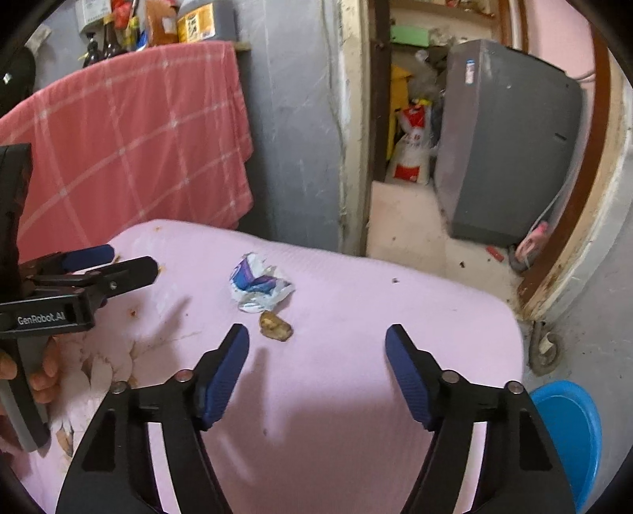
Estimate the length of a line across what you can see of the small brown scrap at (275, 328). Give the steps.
Physical span ≈ 2.1 cm
Edges: (259, 317), (288, 338)
Span in pixels = √((288 − 259)² + (338 − 317)²) = 36 px
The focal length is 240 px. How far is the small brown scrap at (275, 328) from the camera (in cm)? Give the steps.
Distance from the camera = focal length × physical span / span in pixels = 240 × 2.1 / 36 = 14.0 cm
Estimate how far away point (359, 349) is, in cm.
13.2
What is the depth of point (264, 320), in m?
0.141
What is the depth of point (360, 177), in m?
0.572
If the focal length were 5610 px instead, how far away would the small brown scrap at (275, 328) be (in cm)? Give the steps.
Distance from the camera = focal length × physical span / span in pixels = 5610 × 2.1 / 36 = 327.2 cm
